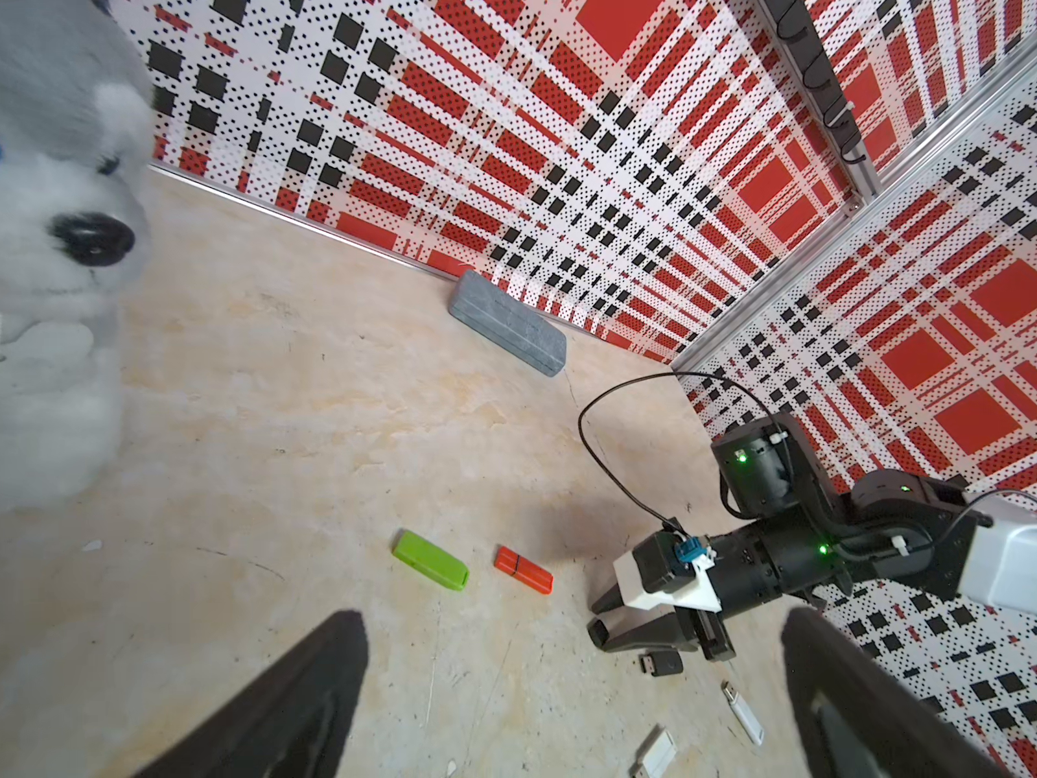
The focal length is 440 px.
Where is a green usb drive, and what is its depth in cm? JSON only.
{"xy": [415, 549], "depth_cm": 32.1}
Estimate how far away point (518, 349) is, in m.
0.555
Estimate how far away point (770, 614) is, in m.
0.599
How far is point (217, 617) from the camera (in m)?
0.235
